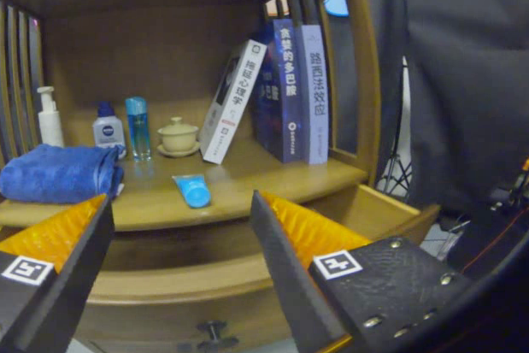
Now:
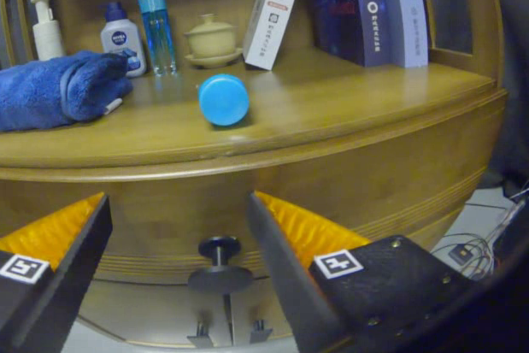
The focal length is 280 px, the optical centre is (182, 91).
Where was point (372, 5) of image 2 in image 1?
[291, 125]
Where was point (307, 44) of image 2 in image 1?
[248, 135]
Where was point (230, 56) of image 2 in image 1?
[191, 151]
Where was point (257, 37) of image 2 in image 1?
[213, 142]
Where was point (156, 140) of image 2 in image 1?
[162, 216]
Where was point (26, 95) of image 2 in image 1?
[70, 184]
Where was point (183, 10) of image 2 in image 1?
[155, 108]
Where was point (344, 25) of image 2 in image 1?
[274, 132]
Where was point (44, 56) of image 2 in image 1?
[48, 140]
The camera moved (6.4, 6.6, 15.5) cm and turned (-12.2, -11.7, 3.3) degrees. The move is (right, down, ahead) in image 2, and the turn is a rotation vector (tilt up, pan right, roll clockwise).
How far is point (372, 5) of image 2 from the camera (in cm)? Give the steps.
Same point in image 1: (291, 125)
Lens distortion: too large to triangulate
Depth by eye ≈ 23.4 cm
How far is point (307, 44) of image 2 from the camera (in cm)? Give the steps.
Same point in image 1: (248, 135)
Lens distortion: too large to triangulate
Depth by eye ≈ 45.8 cm
